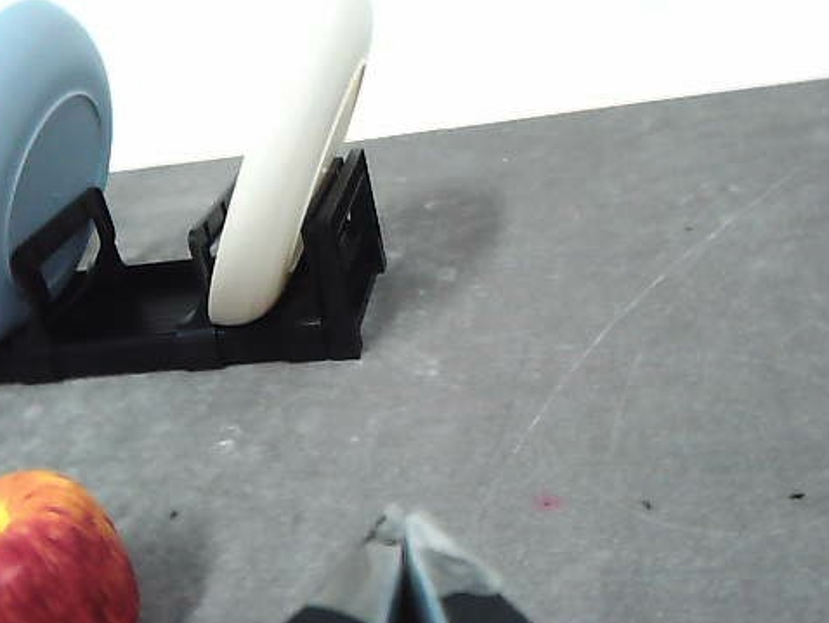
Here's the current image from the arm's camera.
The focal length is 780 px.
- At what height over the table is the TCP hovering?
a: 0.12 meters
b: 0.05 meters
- a
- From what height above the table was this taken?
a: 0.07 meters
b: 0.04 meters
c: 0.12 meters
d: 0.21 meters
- d
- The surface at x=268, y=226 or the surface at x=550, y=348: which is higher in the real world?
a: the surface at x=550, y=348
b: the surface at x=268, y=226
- b
